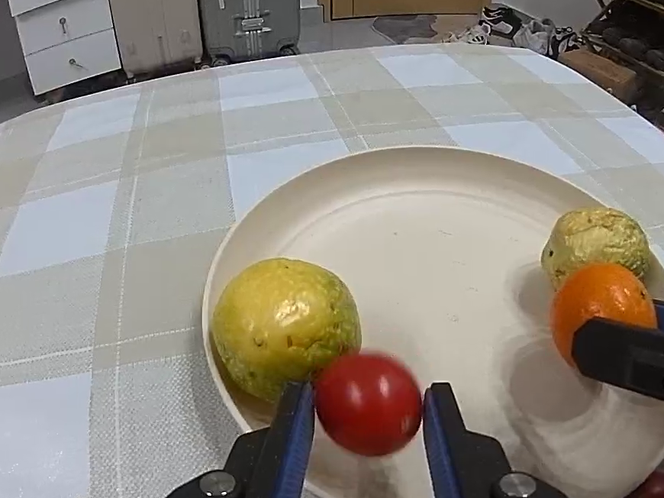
Which way in the image, up or down, should the robot move the plate at 433,237 to put it at the red tomato at 369,402? Down
If the plate at 433,237 were pushed to the red tomato at 369,402, would it move closer to the viewer or farther from the viewer? Closer
With an aperture of 0.07 m, is the gripper too narrow for the red tomato at 369,402? No
